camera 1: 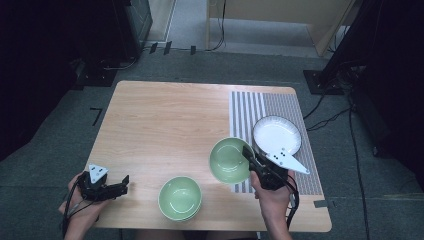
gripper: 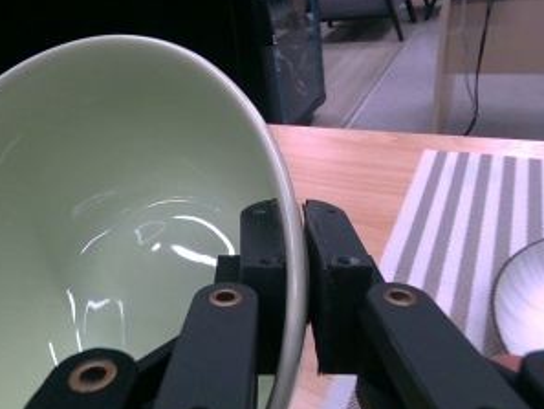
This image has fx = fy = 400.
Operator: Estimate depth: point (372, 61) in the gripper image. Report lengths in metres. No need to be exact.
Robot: Roughly 2.8 metres.
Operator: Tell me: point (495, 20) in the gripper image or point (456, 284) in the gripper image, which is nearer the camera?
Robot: Point (456, 284) in the gripper image.
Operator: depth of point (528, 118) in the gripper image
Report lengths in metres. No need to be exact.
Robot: Roughly 1.8 metres.
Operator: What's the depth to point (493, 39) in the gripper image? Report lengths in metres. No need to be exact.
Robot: Roughly 1.4 metres.
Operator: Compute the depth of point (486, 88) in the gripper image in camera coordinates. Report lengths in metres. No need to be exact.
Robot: Roughly 2.1 metres.
